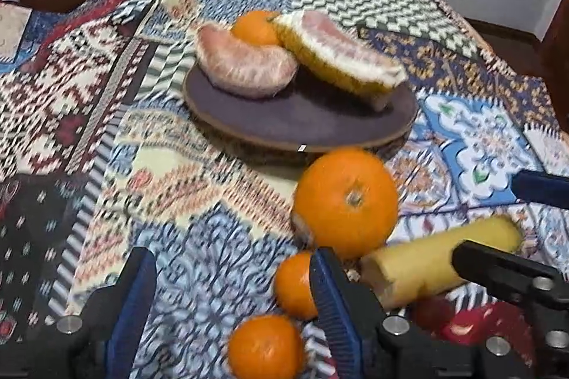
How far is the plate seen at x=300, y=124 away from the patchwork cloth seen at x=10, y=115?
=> That's roughly 24.3 cm.
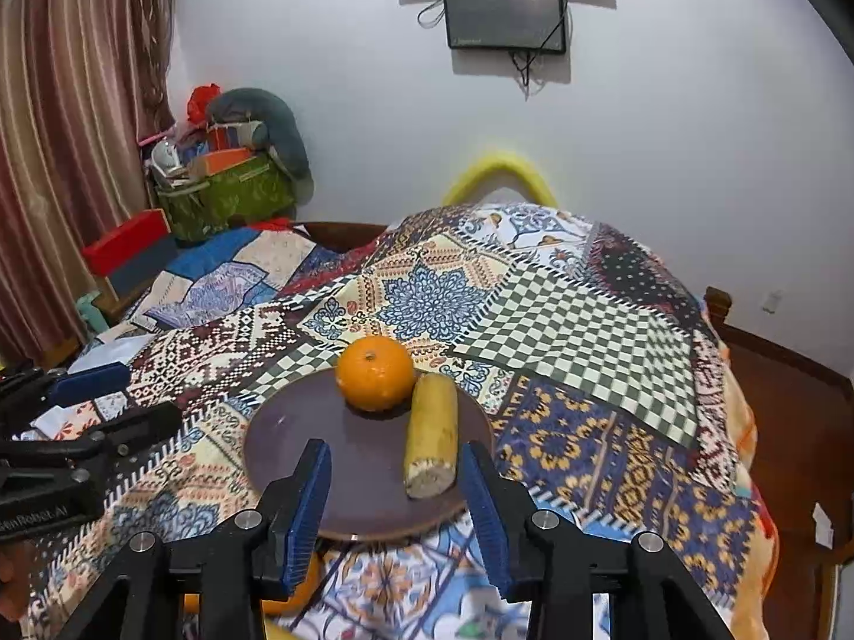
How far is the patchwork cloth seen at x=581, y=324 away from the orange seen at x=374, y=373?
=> That's roughly 24.9 cm.
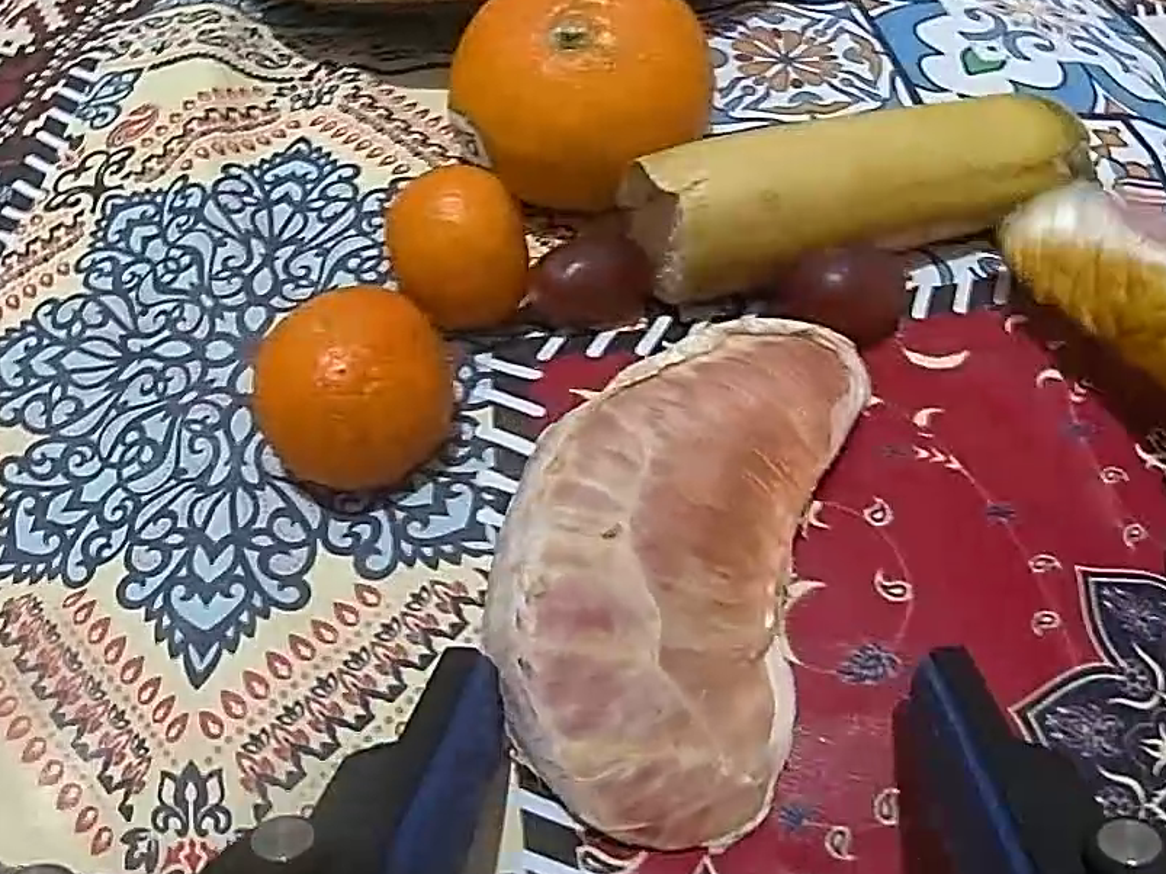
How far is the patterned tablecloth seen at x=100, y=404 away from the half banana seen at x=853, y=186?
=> That's roughly 16.3 cm.
